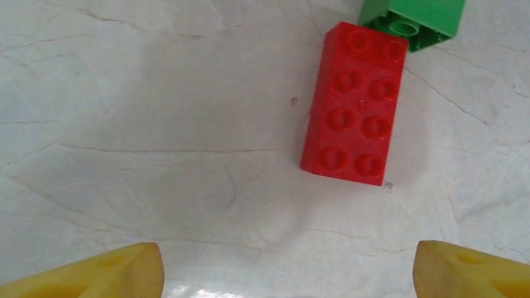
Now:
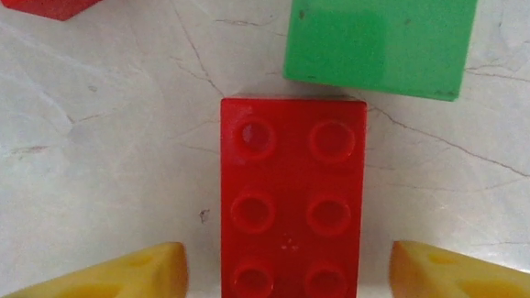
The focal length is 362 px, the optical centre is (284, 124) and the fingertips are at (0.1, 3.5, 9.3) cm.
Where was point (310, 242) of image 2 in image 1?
[375, 102]
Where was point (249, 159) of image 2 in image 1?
[355, 51]
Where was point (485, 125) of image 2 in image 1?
[448, 80]
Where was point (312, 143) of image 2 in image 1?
[385, 50]
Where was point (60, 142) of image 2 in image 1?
[213, 36]
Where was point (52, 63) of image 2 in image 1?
out of view
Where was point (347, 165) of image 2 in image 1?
[399, 65]
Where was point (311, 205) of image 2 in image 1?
[380, 81]
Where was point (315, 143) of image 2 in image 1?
[387, 50]
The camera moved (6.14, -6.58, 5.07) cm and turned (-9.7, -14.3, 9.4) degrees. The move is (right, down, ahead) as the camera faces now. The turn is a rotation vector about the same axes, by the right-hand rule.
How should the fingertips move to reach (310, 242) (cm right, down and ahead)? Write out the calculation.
Match in image 1: (375, 102)
Lens distortion: small
Corrected for the turn = (375, 102) rotated by (9.7, 14.3, -9.4) degrees = (473, 9)
Disparity in y = 9 − 242 = -233 px
Pixels from centre = 9 − 124 = -115 px
Depth = (focal length × move down − pixels from centre × move ahead) / disparity = (362 × (-6.58) − (-115) × 5.07) / (-233) = (-2381.96 − (-583.05)) / (-233) = -1798.91 / (-233) = 7.7 cm
Right of the camera = (x − centre x) × depth / focal length = (310 − 284) × 7.7 / 362 = 0.6 cm
Down from the camera = (y − centre y) × depth / focal length = (242 − 124) × 7.7 / 362 = 2.5 cm
From the fingertips = (right, down, depth) − fingertips = (0.6, 2.5, 7.7) − (0.1, 3.5, 9.3) = (0.5, -1.0, -1.6) cm
Between the fingers? maybe
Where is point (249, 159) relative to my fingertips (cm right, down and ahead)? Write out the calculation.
Match in image 1: (355, 51)
Lens distortion: small
Corrected for the turn = (355, 51) rotated by (9.7, 14.3, -9.4) degrees = (442, -46)
Disparity in y = -46 − 159 = -205 px
Pixels from centre = -46 − 124 = -170 px
Depth = (focal length × move down − pixels from centre × move ahead) / disparity = (362 × (-6.58) − (-170) × 5.07) / (-205) = (-2381.96 − (-861.9)) / (-205) = -1520.06 / (-205) = 7.4 cm
Right of the camera = (x − centre x) × depth / focal length = (249 − 284) × 7.4 / 362 = -0.7 cm
Down from the camera = (y − centre y) × depth / focal length = (159 − 124) × 7.4 / 362 = 0.7 cm
From the fingertips = (right, down, depth) − fingertips = (-0.7, 0.7, 7.4) − (0.1, 3.5, 9.3) = (-0.8, -2.8, -1.9) cm
Between the fingers? no
